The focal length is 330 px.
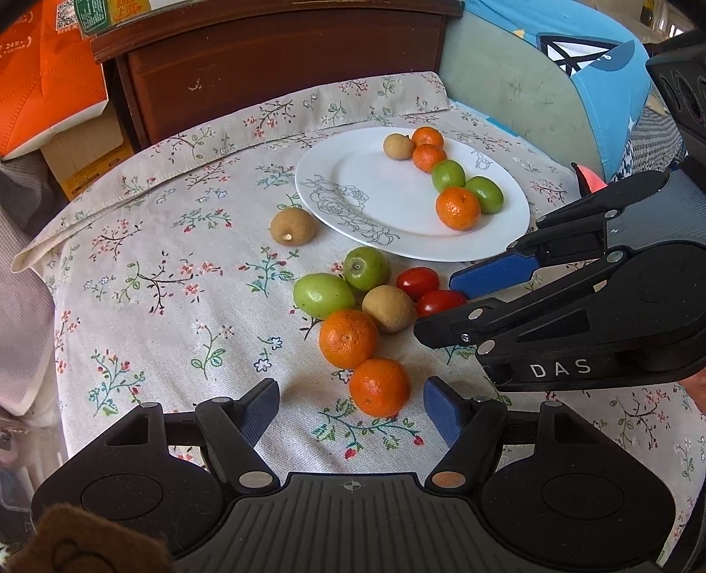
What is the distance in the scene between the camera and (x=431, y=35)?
365mm

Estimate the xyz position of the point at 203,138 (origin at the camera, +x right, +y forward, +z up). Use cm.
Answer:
(-15.5, 28.4, 17.2)

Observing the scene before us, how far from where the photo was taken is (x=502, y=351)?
0.328ft

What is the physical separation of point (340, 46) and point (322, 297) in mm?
347

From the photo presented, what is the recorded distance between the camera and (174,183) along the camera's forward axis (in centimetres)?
28.2

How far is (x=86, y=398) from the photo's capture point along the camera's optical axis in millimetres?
155

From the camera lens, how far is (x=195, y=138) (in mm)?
281

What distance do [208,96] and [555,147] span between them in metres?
0.445

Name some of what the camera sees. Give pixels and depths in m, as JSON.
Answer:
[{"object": "dark wooden cabinet", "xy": [283, 66], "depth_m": 0.302}, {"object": "blue-covered seat", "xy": [551, 76], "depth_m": 0.297}, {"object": "white plate", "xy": [354, 176], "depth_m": 0.276}]

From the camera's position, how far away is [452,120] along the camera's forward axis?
39.5 cm

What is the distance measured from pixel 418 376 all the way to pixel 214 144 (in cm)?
29.7

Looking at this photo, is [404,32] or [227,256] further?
[404,32]

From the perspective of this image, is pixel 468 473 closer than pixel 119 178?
Yes

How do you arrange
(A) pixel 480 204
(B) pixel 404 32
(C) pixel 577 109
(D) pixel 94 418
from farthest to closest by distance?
(B) pixel 404 32 → (C) pixel 577 109 → (A) pixel 480 204 → (D) pixel 94 418

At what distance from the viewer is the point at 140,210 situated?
253mm

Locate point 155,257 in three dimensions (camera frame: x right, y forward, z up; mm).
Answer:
(-153, 221, 37)

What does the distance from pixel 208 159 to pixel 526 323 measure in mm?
326

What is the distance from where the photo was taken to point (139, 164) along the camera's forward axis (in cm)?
26.3
